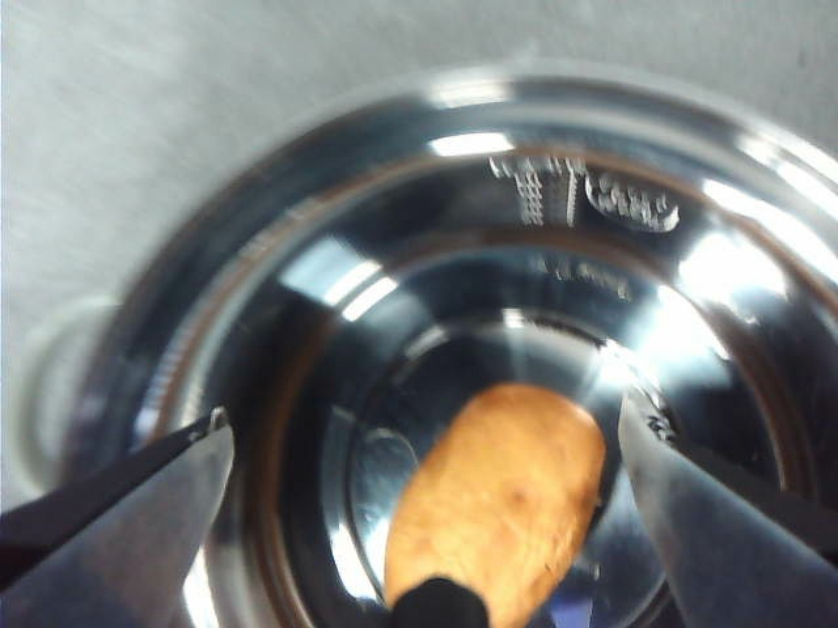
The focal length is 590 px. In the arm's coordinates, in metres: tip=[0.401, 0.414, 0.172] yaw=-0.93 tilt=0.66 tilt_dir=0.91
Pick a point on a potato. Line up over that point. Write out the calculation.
Potato: at (504, 491)
Where the gripper would land: (460, 437)
Error right in the picture ≈ 0.014 m
Error up in the picture ≈ -0.015 m
Picture right, in the arm's axes = (cos(yaw), sin(yaw)) = (cos(-0.93), sin(-0.93)) = (0.598, -0.802)
Picture up, in the arm's axes = (-sin(yaw), cos(yaw)) = (0.802, 0.598)
Move = error right × picture right + error up × picture up = 0.014 × (0.598, -0.802) + (-0.015) × (0.802, 0.598) = (-0.004, -0.020) m
New position = tip + move = (0.401, 0.414) + (-0.004, -0.020) = (0.397, 0.394) m
Distance to move = √((-0.004)² + (-0.020)²) = 0.02040 m
Lined up to begin with (within 0.02 m)? 0.02040 ≥ 0.02, so no
